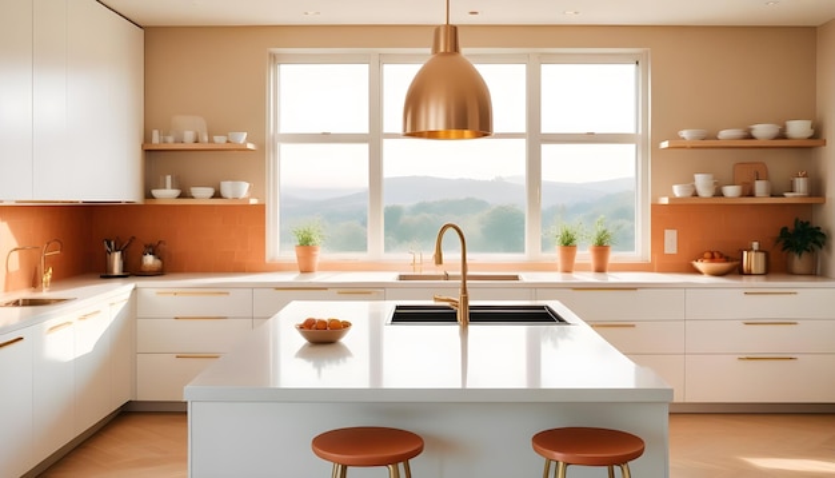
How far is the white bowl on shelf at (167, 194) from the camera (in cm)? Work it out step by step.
Opposite edges: (151, 193), (180, 193)
Physical span ≈ 20.5 cm
Span in pixels = 180 - 151 = 29 px
Focal length ≈ 820 px
Depth = focal length · physical span / span in pixels = 820 · 20.5 / 29 = 579.7 cm
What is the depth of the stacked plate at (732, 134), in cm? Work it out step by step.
Opposite edges: (717, 134), (747, 134)
Physical span ≈ 21.0 cm
Span in pixels = 747 - 717 = 30 px
Depth = focal length · physical span / span in pixels = 820 · 21.0 / 30 = 574.0 cm
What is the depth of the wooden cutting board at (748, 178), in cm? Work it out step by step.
Opposite edges: (732, 178), (768, 178)
Physical span ≈ 26.1 cm
Span in pixels = 768 - 732 = 36 px
Depth = focal length · physical span / span in pixels = 820 · 26.1 / 36 = 594.5 cm
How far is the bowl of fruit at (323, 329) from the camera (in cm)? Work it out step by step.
Opposite edges: (295, 327), (350, 329)
Physical span ≈ 20.2 cm
Span in pixels = √((350 - 295)² + (329 - 327)²) = 55 px
Depth = focal length · physical span / span in pixels = 820 · 20.2 / 55 = 301.2 cm
